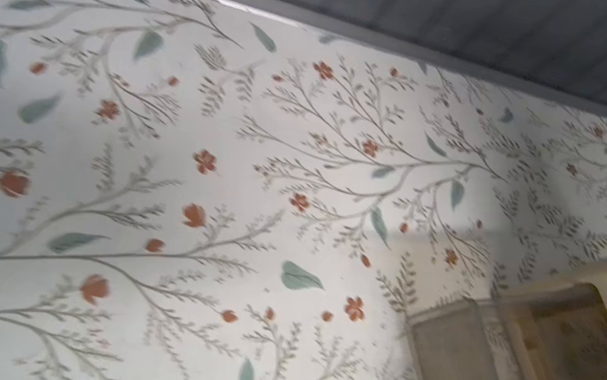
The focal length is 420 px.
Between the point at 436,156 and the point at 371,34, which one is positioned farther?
the point at 371,34

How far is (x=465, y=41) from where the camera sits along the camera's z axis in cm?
49.6

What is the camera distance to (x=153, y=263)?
0.244 meters

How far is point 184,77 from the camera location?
309 millimetres

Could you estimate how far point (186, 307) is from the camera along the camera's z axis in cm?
24.2

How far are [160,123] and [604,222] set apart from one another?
0.455 metres

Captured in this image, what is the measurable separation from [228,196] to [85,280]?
10.5cm

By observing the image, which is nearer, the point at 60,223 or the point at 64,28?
the point at 60,223

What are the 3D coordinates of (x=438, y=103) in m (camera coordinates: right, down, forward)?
(0.125, -0.075, 0.431)

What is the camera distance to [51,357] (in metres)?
0.200

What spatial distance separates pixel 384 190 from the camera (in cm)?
35.4

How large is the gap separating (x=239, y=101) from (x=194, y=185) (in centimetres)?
7.9

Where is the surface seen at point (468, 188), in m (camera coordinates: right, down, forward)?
(0.144, 0.001, 0.401)

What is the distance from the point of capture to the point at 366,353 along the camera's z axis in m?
0.286

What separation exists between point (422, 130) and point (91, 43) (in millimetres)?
283

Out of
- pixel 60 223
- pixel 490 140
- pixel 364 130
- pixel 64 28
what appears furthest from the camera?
pixel 490 140

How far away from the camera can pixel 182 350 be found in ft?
0.760

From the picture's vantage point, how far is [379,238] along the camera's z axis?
0.332 metres

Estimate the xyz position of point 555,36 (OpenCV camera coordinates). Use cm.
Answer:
(26.5, -15.1, 50.3)

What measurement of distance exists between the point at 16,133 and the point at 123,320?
12.2 centimetres

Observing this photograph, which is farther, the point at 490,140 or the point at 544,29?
the point at 544,29

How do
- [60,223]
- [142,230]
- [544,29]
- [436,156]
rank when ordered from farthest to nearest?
[544,29] → [436,156] → [142,230] → [60,223]

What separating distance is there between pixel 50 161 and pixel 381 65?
11.66 inches
